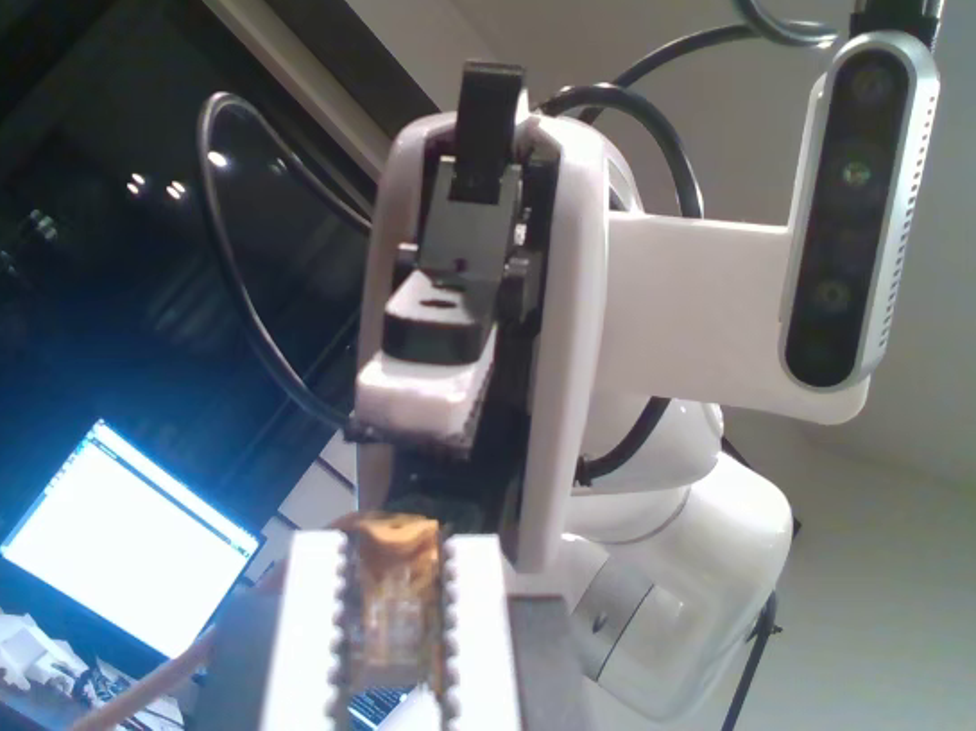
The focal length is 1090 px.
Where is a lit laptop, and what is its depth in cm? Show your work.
Pixel: (133, 543)
Edges: (86, 606), (180, 482)
Size in the image = √((180 - 86)² + (606 - 482)²) = 156 px
Physical size ≈ 27.5 cm
Distance = focal length × physical size / size in the image = 1090 × 27.5 / 156 = 192.1 cm
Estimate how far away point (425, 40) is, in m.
2.485
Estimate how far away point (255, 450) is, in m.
2.565
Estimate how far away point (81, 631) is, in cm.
206.6
